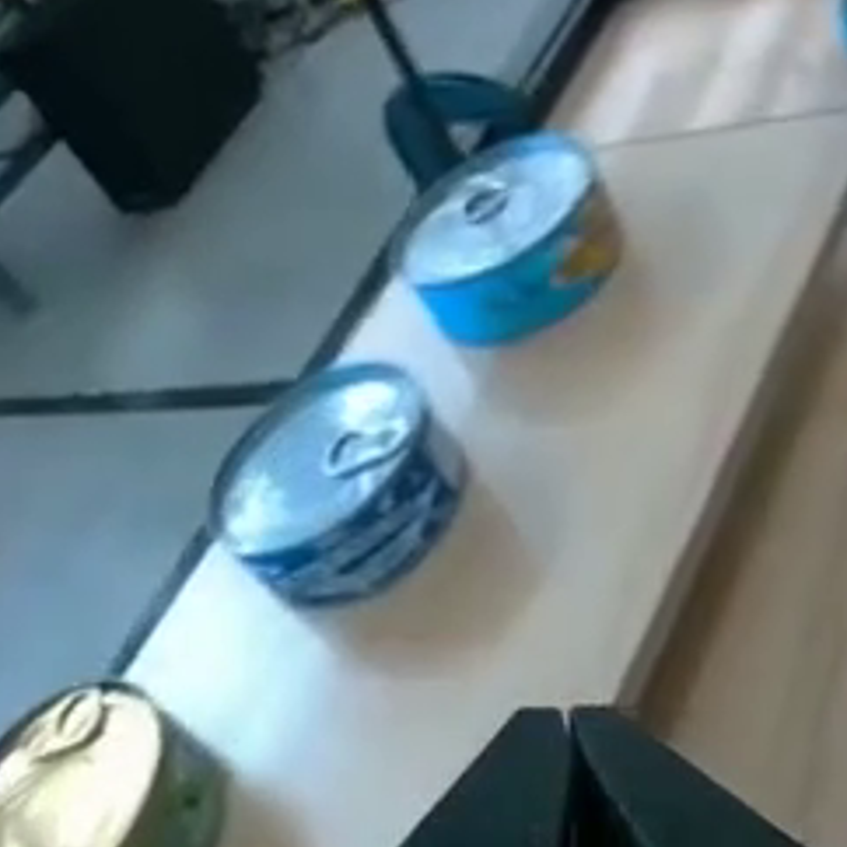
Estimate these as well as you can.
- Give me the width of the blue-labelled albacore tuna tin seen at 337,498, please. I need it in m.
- 0.079 m
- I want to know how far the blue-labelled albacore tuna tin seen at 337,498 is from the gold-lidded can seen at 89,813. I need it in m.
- 0.122 m
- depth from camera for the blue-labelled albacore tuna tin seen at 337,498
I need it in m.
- 0.367 m
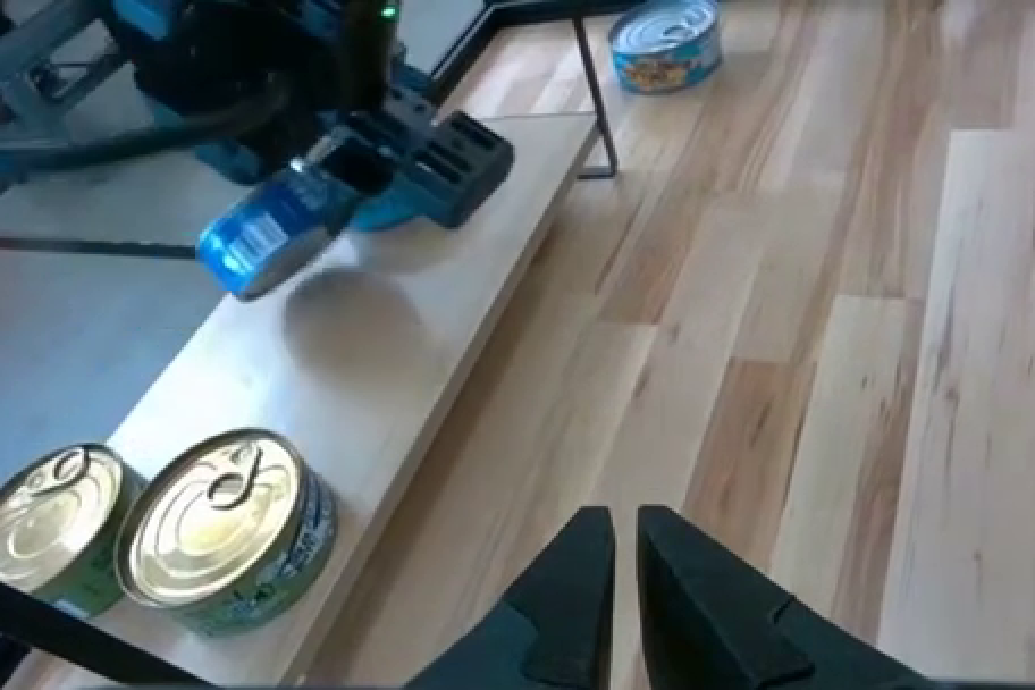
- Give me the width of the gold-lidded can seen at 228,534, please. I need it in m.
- 0.081 m
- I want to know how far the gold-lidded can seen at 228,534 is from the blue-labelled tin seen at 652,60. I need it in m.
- 0.441 m
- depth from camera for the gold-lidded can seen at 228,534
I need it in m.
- 0.297 m
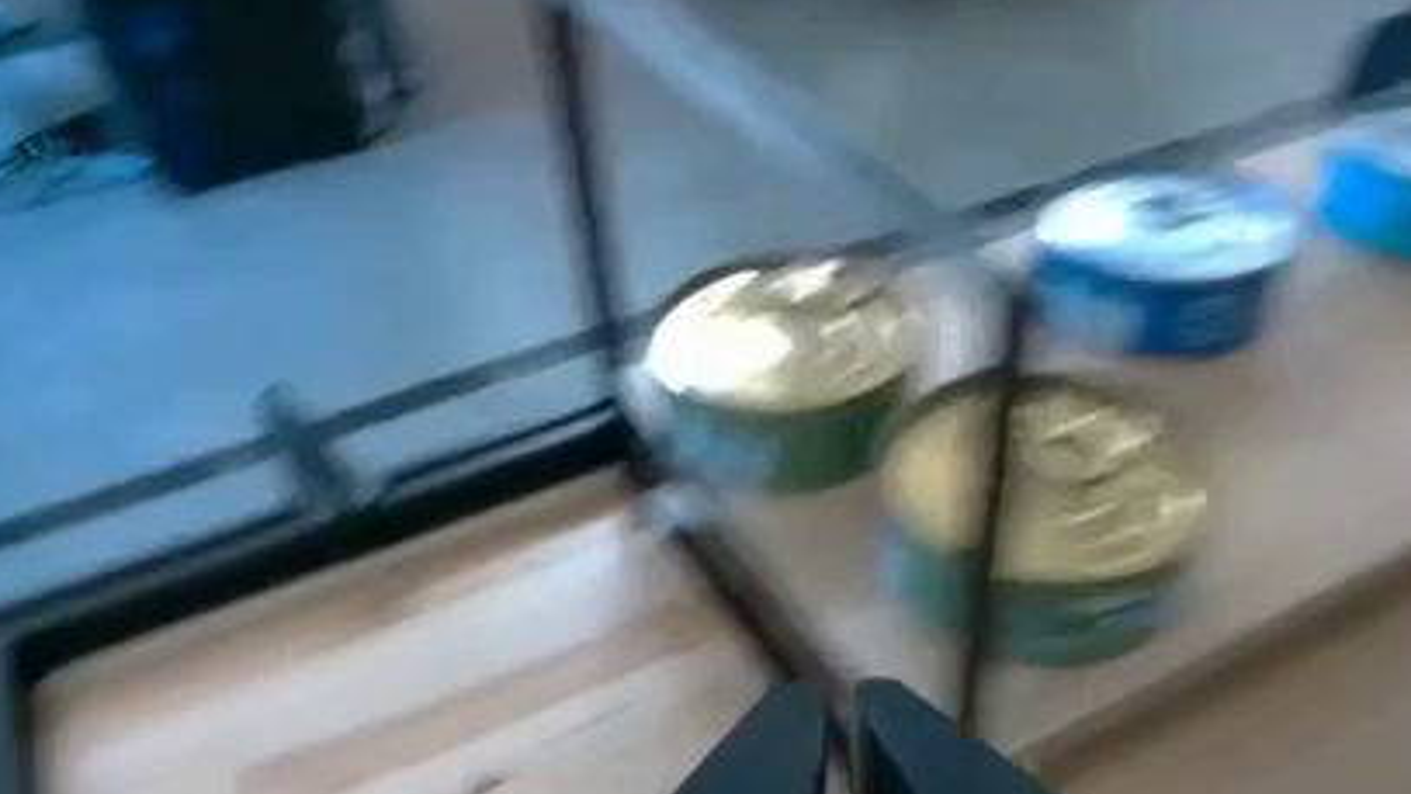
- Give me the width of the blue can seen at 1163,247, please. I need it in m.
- 0.079 m
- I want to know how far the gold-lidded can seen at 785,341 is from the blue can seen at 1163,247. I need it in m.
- 0.136 m
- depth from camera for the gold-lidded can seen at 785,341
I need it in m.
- 0.348 m
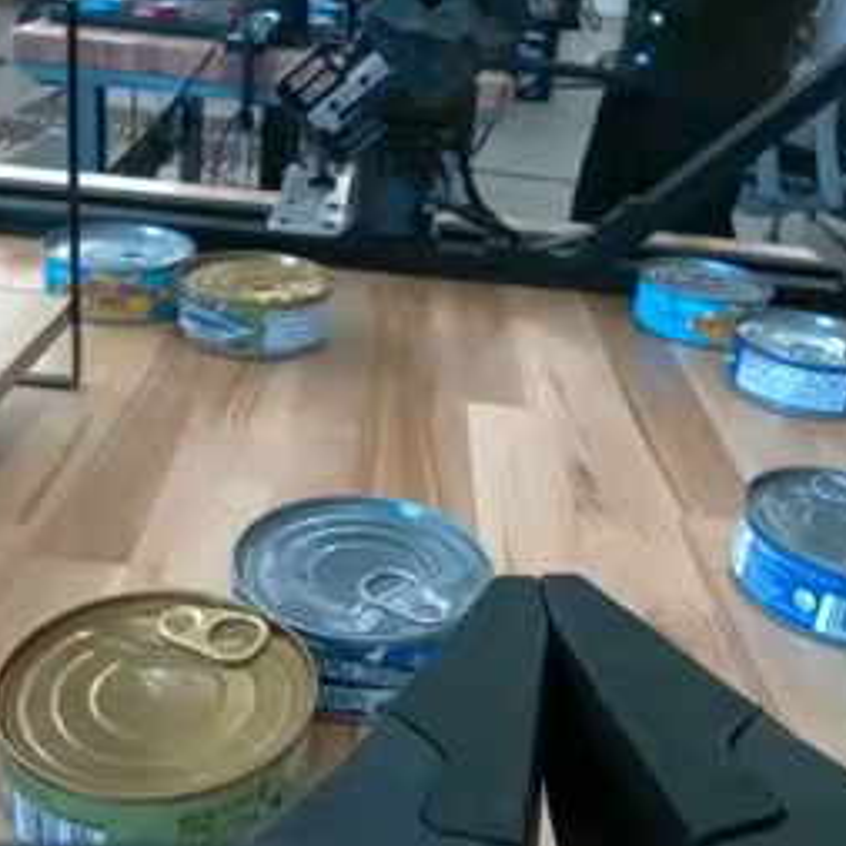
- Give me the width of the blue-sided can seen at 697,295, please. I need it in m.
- 0.080 m
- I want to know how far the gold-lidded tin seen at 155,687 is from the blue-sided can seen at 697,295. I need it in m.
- 0.469 m
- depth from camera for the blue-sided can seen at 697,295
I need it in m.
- 0.672 m
